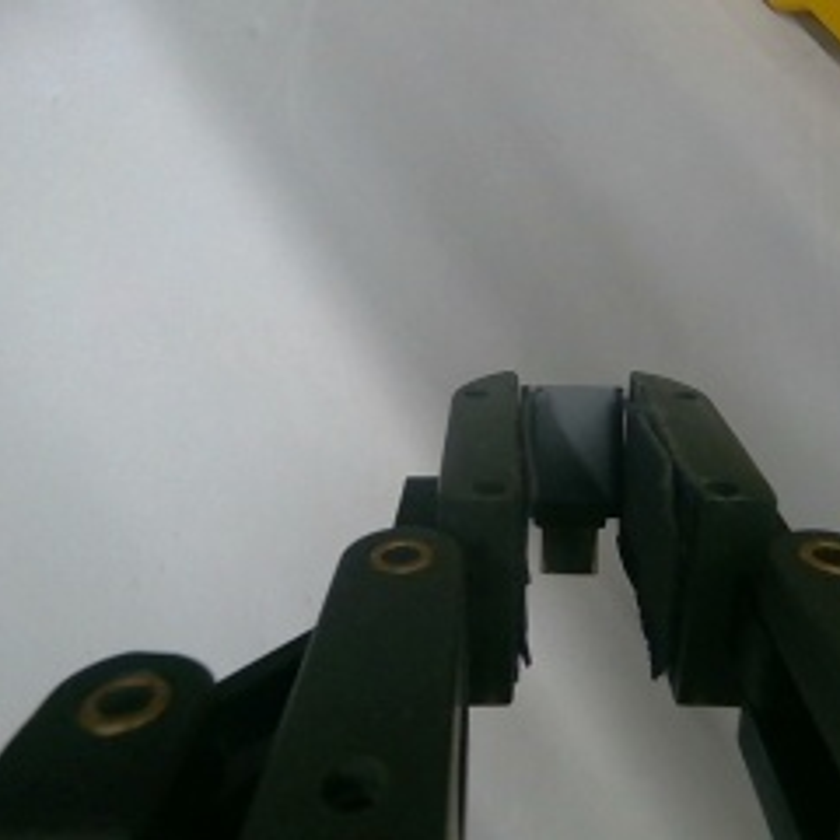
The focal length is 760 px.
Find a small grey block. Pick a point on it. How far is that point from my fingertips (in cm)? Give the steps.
Where the fingertips would meet: pixel (573, 464), depth ≈ 11.2 cm
Small grey block: pixel (575, 453), depth ≈ 9.5 cm
Ahead = object depth - fingertip depth = 9.5 - 11.2 = -1.7 cm
Right of the fingertips ≈ -0.1 cm
Down from the fingertips ≈ -0.2 cm
Distance = √(ahead² + right² + down²) = √((-1.7)² + (-0.1)² + (-0.2)²) = 1.7 cm
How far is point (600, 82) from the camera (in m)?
0.201
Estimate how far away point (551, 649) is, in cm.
16.4
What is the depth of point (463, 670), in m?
0.064
